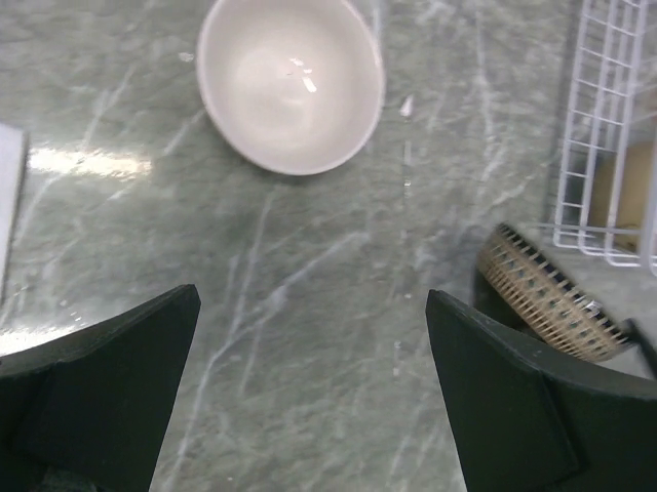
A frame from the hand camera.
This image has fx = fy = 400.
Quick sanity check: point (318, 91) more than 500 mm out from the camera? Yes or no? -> No
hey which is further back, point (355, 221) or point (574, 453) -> That's point (355, 221).
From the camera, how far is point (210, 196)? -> Estimated at 283 mm.
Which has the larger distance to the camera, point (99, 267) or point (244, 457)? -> point (244, 457)
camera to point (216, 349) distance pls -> About 297 mm.
